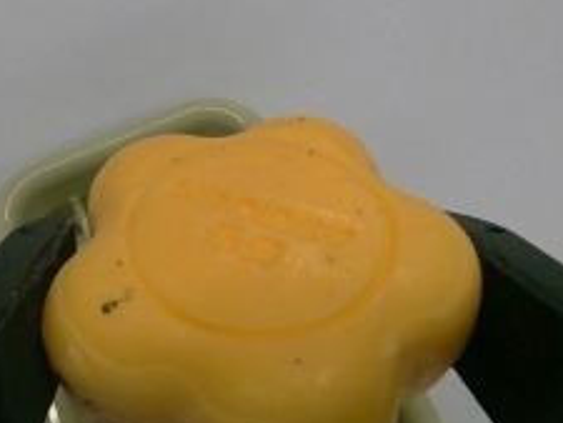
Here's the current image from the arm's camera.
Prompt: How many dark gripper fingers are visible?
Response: There are two dark gripper fingers.

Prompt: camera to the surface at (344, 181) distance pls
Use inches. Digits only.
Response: 3.1

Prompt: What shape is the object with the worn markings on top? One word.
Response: Flower

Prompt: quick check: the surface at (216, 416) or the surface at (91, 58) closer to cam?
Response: surface at (216, 416)

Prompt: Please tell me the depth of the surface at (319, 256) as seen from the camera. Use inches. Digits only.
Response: 2.8

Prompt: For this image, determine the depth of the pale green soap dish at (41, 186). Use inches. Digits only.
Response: 5.7

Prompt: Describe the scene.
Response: A yellow-orange, flower-shaped object with worn raised markings and a few dark specks sits between two dark gripper fingers. A pale green, rounded-edged container is partly visible behind and below it. The background is a plain light grey surface.

